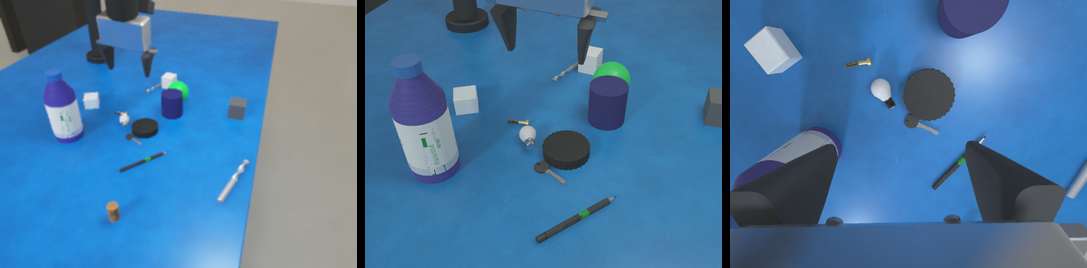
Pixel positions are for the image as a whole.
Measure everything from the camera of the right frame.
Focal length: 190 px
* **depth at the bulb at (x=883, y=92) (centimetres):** 22.4
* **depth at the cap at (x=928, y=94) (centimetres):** 23.0
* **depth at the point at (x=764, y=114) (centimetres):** 26.4
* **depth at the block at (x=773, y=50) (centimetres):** 20.5
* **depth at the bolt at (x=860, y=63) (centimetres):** 22.7
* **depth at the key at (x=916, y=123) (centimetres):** 25.6
